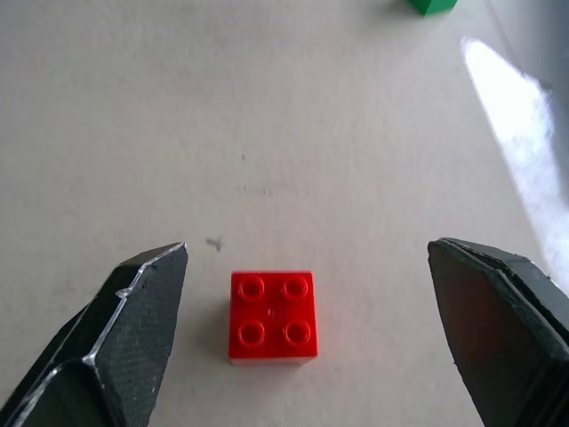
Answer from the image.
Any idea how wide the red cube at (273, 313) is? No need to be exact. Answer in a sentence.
Edge to edge, the red cube at (273, 313) spans 28 mm.
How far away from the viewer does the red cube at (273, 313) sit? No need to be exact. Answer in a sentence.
From where the picture was taken, the red cube at (273, 313) is about 114 mm away.
